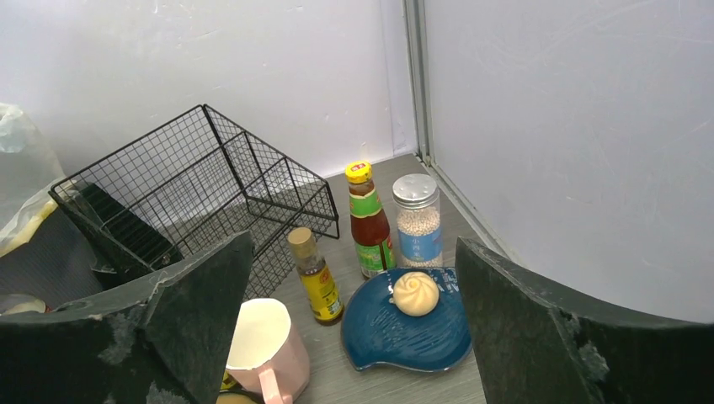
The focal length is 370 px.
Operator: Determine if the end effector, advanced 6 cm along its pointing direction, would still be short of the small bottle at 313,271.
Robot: Yes
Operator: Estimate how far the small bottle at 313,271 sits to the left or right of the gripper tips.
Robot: 5.2 cm left
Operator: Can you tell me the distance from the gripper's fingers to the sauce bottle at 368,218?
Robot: Approx. 31.3 cm
